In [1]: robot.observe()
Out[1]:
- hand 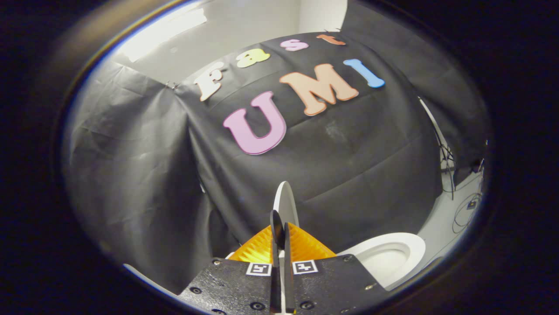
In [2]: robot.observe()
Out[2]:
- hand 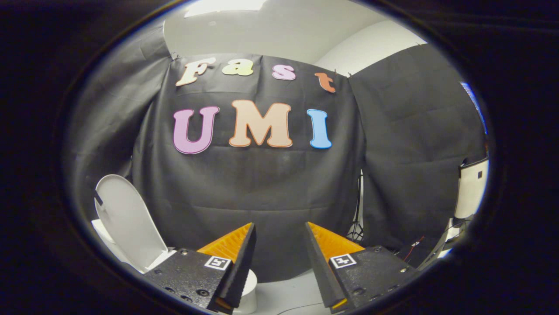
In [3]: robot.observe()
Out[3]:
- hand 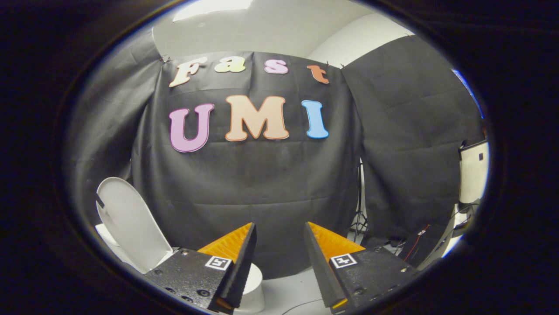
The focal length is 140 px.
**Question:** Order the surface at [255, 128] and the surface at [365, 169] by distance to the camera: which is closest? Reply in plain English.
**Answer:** Measured from the camera, the closer of the surface at [255, 128] and the surface at [365, 169] is the surface at [255, 128].

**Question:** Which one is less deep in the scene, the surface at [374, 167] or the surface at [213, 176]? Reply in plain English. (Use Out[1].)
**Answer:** For the surface at [374, 167] versus the surface at [213, 176], closer to the camera is the surface at [374, 167].

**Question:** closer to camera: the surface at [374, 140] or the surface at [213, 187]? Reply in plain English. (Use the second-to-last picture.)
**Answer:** Looking at the surface at [374, 140] and the surface at [213, 187], what sits nearer the lens is the surface at [213, 187].

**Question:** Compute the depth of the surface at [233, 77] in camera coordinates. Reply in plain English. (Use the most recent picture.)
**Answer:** Relative to the camera, the surface at [233, 77] sits at a depth of 835 millimeters.

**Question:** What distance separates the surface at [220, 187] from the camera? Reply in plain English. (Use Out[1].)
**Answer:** Measured from the camera, the surface at [220, 187] is 541 millimeters away.

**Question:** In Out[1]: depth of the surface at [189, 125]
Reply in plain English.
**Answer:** The distance between the lens and the surface at [189, 125] is 590 millimeters.

